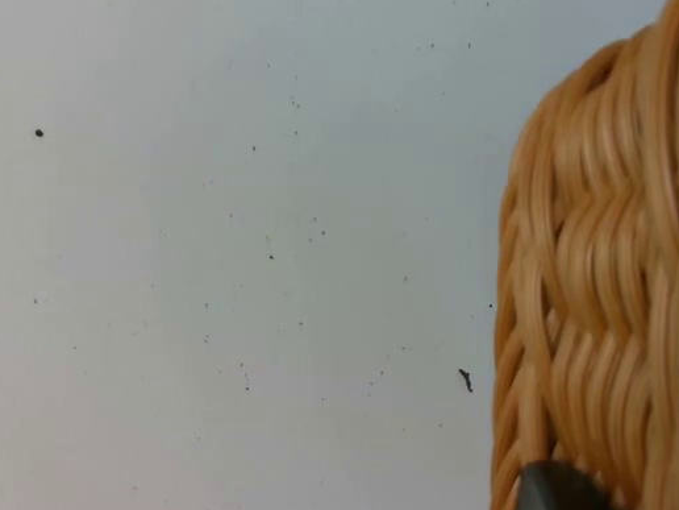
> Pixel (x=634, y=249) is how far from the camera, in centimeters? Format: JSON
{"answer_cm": 9.4}
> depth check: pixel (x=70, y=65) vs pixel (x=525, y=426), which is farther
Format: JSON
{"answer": "pixel (x=70, y=65)"}
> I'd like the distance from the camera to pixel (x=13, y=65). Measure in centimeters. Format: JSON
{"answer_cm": 25.4}
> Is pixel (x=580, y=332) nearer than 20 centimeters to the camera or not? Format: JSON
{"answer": true}
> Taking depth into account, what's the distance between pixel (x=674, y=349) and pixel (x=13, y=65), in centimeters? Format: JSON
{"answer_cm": 22.7}
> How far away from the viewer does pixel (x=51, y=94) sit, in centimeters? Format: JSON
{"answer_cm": 25.9}
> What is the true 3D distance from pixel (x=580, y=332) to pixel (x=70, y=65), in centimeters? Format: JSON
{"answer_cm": 21.2}
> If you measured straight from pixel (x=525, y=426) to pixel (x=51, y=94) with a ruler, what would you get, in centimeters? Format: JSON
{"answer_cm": 20.2}
